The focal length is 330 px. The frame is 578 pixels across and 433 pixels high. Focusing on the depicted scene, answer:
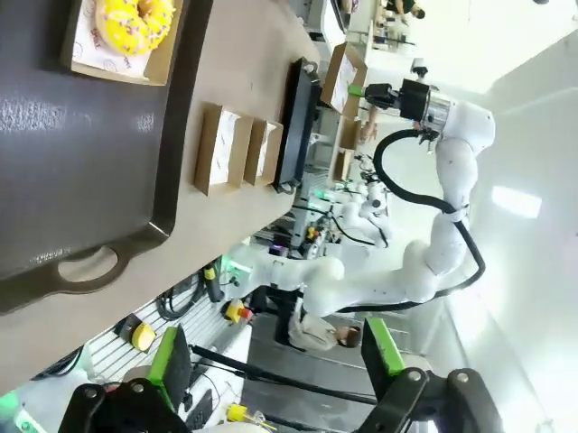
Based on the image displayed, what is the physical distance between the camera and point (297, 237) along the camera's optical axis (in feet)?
9.091

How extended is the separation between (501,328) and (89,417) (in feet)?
9.999

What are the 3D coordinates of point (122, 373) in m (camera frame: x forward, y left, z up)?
(0.607, 0.354, -0.332)

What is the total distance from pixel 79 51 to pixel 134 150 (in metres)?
0.144

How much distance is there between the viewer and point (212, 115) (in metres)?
0.483

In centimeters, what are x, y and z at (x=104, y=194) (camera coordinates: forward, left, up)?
(31.8, 19.4, 3.1)

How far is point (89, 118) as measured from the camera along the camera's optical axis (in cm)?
27.0

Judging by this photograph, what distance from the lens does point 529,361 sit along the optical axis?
5.618 ft

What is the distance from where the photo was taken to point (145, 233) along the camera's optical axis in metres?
0.399

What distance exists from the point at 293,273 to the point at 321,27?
937 millimetres

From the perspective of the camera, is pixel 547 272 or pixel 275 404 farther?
pixel 275 404

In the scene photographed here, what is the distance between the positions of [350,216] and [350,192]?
0.265m

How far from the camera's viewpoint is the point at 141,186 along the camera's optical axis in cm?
37.8

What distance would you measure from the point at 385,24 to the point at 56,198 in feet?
14.585

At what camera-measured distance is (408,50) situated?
3.585 meters

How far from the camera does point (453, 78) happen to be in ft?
11.445

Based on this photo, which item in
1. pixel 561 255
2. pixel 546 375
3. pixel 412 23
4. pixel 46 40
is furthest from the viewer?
pixel 412 23

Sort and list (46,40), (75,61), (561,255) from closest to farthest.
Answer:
(46,40) → (75,61) → (561,255)

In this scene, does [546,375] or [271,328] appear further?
[271,328]

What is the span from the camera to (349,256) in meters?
3.103

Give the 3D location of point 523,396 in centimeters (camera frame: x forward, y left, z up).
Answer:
(162.4, -169.5, -122.5)

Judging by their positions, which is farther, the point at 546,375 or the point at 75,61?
the point at 546,375

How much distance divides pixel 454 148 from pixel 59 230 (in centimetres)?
72.6
